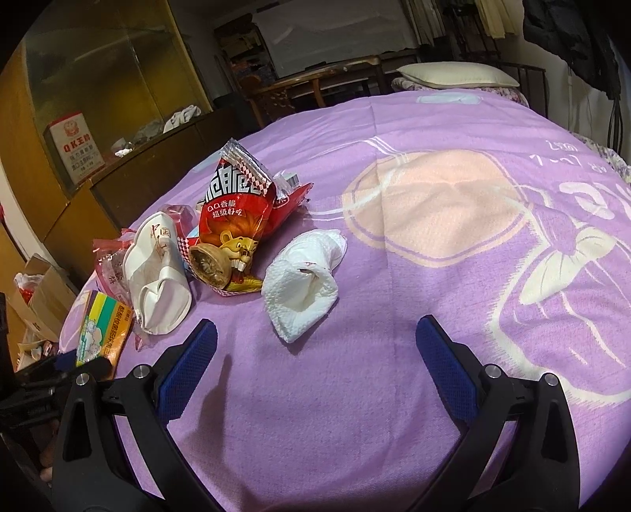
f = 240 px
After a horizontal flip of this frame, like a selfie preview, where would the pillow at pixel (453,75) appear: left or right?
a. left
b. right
a
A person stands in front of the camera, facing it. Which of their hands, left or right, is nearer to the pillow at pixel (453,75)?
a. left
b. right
a
